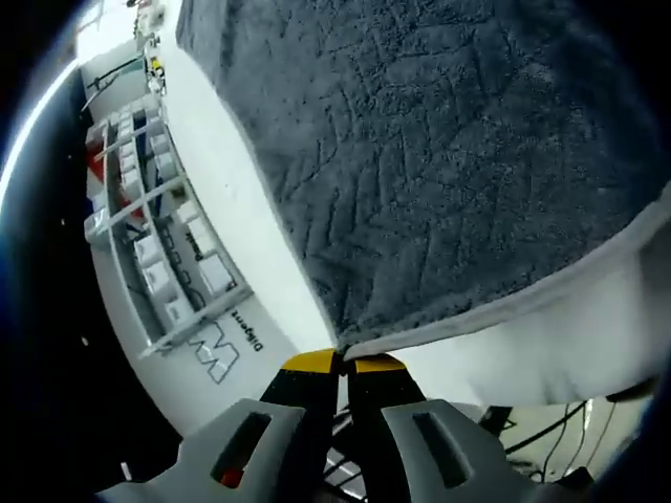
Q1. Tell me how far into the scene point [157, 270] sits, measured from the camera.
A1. 1.55 meters.

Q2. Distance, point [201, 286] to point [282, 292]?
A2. 2.30 meters.

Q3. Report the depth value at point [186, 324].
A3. 1.50 meters.

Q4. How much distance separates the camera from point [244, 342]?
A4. 2.14 meters.

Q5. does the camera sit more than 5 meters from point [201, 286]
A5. No.

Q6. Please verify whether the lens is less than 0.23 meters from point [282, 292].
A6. No.

